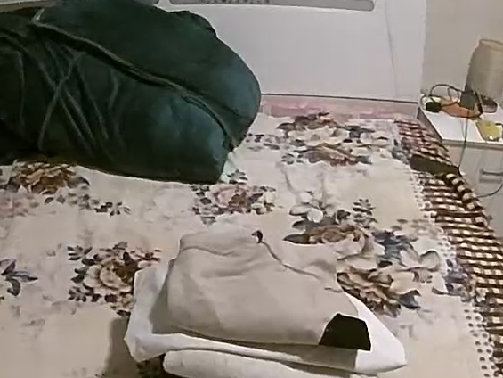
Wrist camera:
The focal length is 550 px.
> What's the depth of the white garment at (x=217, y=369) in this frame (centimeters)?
64.6 centimeters
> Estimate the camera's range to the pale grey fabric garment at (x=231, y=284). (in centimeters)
70.7 centimeters
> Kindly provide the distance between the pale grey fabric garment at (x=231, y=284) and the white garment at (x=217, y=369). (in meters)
0.117 meters
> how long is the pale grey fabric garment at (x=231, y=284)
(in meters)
0.250 meters
